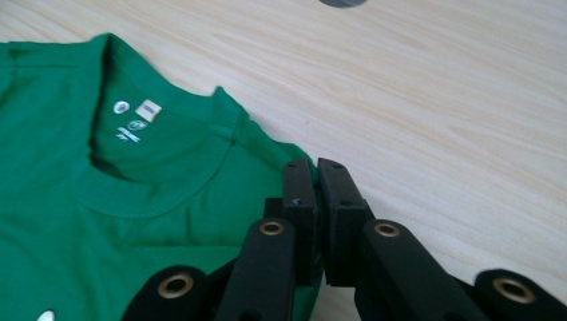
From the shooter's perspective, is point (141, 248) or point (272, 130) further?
point (272, 130)

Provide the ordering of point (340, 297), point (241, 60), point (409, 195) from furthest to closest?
point (241, 60) → point (409, 195) → point (340, 297)

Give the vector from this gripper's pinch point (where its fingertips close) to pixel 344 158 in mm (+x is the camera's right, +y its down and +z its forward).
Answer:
(27, -8, 60)

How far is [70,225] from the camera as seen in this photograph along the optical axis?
0.521 feet

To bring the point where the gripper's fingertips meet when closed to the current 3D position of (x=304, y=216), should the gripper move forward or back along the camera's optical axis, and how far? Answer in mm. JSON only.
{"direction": "back", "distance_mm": 35}

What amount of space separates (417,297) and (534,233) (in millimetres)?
146

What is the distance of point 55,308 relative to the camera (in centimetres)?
12.9

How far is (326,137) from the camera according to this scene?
179mm

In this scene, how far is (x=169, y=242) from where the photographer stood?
0.148m

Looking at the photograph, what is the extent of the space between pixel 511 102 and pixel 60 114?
0.294 metres

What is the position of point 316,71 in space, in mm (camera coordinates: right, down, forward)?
(23, -61, 201)

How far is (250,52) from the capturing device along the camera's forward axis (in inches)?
8.31

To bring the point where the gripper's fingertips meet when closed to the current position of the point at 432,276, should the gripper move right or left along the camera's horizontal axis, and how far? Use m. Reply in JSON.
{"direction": "right", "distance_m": 0.019}

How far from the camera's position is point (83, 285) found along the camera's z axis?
13.5 cm

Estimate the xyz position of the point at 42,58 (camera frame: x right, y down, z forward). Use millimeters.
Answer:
(-179, -76, 214)

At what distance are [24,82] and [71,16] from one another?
71 millimetres

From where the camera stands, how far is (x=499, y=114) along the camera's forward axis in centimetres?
18.0

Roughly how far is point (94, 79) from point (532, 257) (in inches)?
11.10

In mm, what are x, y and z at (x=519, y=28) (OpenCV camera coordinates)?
(172, -96, 210)

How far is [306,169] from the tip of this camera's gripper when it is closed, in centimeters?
0.7

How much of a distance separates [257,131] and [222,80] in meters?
0.054

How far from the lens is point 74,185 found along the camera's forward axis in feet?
0.552

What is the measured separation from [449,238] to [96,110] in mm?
227

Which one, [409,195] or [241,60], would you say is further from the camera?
[241,60]

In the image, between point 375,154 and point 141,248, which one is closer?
point 141,248

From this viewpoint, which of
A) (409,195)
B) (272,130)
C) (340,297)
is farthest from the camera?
(272,130)

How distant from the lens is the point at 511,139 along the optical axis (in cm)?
17.2
